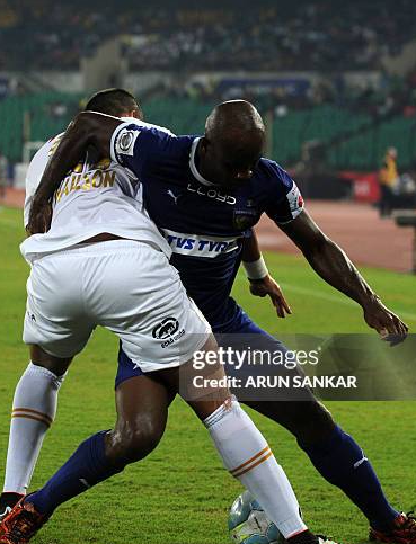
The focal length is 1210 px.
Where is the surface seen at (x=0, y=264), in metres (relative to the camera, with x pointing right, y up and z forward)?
(-2.98, 0.11, 17.34)

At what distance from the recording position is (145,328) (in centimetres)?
434

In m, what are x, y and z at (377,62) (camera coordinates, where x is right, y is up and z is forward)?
(6.84, 8.48, 48.83)

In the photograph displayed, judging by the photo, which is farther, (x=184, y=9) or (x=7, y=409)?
(x=184, y=9)

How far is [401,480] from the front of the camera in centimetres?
609

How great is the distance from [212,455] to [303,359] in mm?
1727

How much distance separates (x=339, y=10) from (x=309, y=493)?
49.8 m

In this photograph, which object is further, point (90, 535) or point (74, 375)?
point (74, 375)

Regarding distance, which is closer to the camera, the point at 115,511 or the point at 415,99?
the point at 115,511

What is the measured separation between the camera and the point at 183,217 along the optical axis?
180 inches

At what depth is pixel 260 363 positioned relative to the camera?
473 cm

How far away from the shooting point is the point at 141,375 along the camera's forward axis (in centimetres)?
441

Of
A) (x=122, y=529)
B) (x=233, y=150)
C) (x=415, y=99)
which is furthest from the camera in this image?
(x=415, y=99)

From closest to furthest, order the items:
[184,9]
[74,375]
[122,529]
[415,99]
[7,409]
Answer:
1. [122,529]
2. [7,409]
3. [74,375]
4. [415,99]
5. [184,9]

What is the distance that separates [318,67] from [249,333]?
4571cm

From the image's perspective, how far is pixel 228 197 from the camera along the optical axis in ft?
14.9

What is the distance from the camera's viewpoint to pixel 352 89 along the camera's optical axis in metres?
47.7

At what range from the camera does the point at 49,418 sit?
4.95 metres

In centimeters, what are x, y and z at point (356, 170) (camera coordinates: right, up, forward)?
(493, 336, 4008)

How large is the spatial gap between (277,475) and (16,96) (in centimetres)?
4586

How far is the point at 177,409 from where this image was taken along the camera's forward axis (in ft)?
25.7

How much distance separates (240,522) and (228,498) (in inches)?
28.4

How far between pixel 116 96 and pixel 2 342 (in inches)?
225
